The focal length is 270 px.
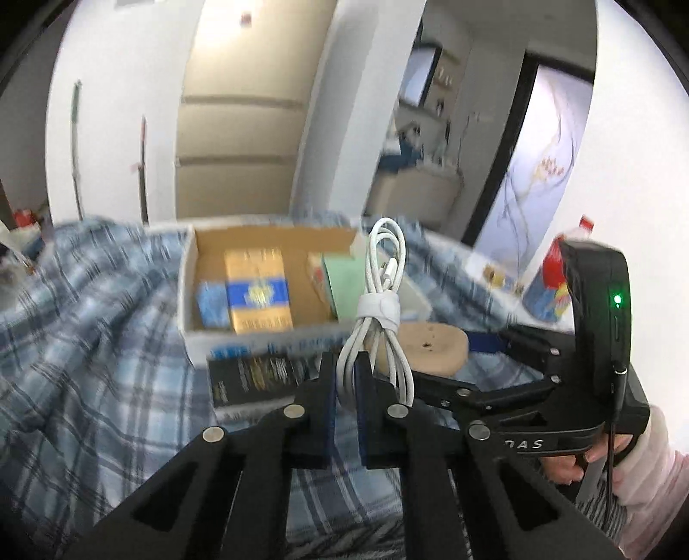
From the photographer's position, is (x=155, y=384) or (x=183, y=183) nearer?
(x=155, y=384)

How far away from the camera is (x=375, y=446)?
2.62 inches

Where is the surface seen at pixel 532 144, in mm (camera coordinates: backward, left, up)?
(-1343, -1376, 1068)

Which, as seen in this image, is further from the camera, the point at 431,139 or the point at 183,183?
the point at 431,139

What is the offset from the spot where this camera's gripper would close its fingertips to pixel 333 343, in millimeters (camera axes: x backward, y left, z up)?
(-102, 10, -12)

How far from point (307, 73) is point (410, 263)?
3.103 feet

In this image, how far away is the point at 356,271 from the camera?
0.288 meters

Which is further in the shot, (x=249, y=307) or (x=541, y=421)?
(x=249, y=307)

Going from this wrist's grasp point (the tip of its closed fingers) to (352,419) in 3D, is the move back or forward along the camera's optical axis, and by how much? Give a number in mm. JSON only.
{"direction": "forward", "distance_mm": 61}

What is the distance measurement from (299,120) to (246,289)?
100.5 centimetres

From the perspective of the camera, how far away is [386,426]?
7.5cm

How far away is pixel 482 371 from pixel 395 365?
197 mm

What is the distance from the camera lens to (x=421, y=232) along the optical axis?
0.519m

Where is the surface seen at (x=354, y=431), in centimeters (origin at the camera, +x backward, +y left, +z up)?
(-18.3, -0.8, -10.8)

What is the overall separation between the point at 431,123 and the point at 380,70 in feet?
3.288

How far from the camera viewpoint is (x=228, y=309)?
0.223 m

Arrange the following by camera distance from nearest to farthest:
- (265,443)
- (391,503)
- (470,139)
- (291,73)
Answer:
(265,443), (391,503), (291,73), (470,139)

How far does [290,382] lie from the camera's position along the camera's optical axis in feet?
0.592

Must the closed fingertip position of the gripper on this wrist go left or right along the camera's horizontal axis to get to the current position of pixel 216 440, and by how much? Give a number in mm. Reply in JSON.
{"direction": "left", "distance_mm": 36}

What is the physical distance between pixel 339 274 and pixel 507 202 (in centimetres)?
196.8

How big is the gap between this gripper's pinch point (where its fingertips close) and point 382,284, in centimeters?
4.5

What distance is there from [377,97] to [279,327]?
4.386 ft

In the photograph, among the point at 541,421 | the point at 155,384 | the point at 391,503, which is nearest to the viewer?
the point at 541,421

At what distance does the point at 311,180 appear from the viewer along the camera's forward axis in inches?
58.73

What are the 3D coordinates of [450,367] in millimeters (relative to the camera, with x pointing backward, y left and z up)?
(-167, -73, -53)

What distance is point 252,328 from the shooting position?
0.203m

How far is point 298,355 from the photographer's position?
224mm
